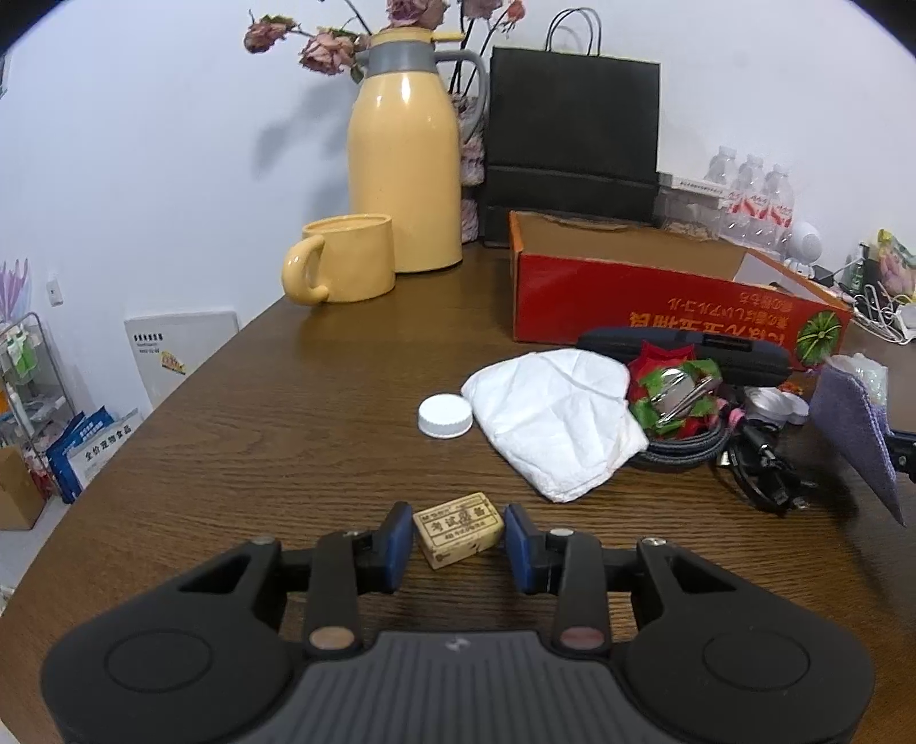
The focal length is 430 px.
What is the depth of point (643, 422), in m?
0.210
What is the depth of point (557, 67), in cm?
45.8
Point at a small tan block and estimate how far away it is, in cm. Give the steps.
Location: (458, 530)
Edges: (450, 501), (469, 557)
Apparent size = √((469 - 450)² + (557 - 501)²) = 59 px
Real size ≈ 2.4 cm
Depth = focal length × real size / apparent size = 430 × 2.4 / 59 = 17.5 cm
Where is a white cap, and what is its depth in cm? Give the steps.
Location: (445, 416)
Edges: (417, 416), (473, 416)
Apparent size = 473 - 417 = 56 px
Real size ≈ 3.0 cm
Depth = focal length × real size / apparent size = 430 × 3.0 / 56 = 23.0 cm
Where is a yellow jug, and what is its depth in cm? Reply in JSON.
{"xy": [404, 155], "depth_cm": 41.3}
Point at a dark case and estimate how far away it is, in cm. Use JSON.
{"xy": [752, 360], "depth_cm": 19.7}
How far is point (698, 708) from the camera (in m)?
0.040
